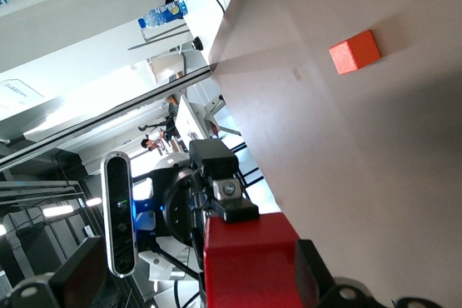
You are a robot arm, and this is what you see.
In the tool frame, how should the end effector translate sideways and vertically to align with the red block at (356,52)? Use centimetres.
Right 21.7 cm, up 13.8 cm.
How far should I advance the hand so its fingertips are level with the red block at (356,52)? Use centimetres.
Around 34.4 cm.
